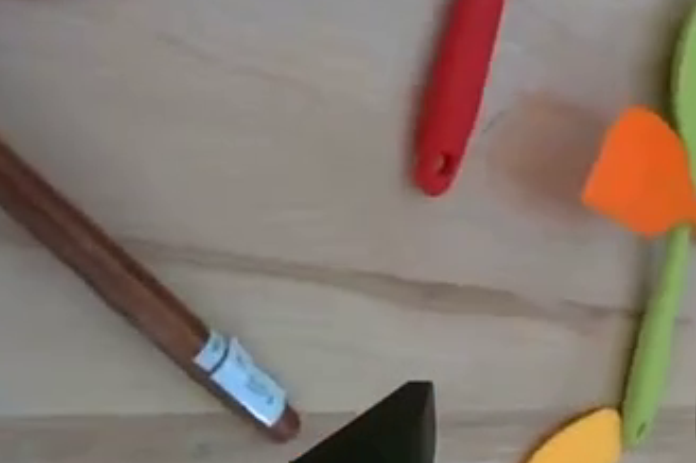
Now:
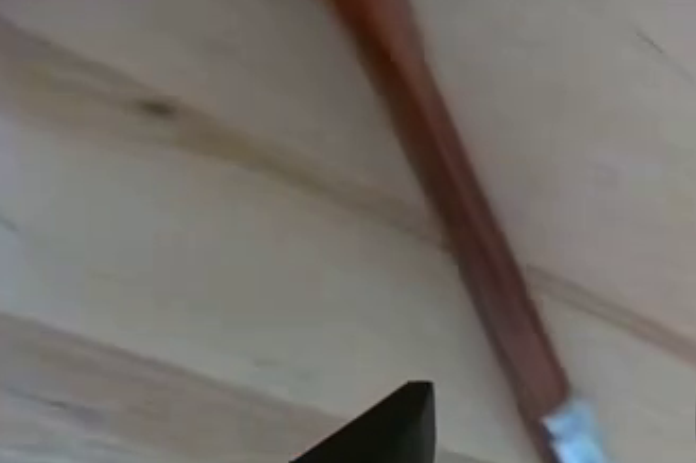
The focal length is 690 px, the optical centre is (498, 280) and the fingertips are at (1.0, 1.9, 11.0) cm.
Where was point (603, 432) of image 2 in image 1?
[258, 357]
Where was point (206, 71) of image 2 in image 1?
out of view
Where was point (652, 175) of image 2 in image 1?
[215, 142]
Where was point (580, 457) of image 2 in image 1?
[244, 383]
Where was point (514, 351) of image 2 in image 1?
[134, 309]
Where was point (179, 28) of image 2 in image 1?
out of view
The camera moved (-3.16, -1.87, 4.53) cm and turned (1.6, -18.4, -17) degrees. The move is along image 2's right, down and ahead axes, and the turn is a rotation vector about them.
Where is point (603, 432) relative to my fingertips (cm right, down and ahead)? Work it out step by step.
Same point in image 1: (258, 357)
Lens distortion: small
Corrected for the turn = (258, 357) rotated by (-1.6, 18.4, 17) degrees = (471, 334)
Parallax in x = 471 - 603 = -132 px
Pixels from centre = 471 - 498 = -27 px
Depth = (focal length * move right - pixels from centre * move ahead) / parallax = (690 * (-3.16) - (-27) * 4.53) / (-132) = (-2180.4 - (-122.31)) / (-132) = -2058.09 / (-132) = 15.6 cm
Right of the camera = (x - centre x) * depth / focal length = (603 - 498) * 15.6 / 690 = 2.4 cm
Down from the camera = (y - centre y) * depth / focal length = (432 - 280) * 15.6 / 690 = 3.4 cm
From the fingertips = (right, down, depth) - fingertips = (2.4, 3.4, 15.6) - (1.0, 1.9, 11.0) = (1.4, 1.5, 4.6) cm
Would closing now pinch that exact spot? no
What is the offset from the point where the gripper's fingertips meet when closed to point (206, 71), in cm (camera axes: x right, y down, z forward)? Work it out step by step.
Same point in image 1: out of view, so can't triangulate
Depth by eye: about 10.7 cm
Right of the camera = (x - centre x) * depth / focal length = (206 - 498) * 10.7 / 690 = -4.5 cm
Down from the camera = (y - centre y) * depth / focal length = (71 - 280) * 10.7 / 690 = -3.2 cm
From the fingertips = (right, down, depth) - fingertips = (-4.5, -3.2, 10.7) - (1.0, 1.9, 11.0) = (-5.5, -5.1, -0.3) cm
Would closing now pinch that exact spot? no
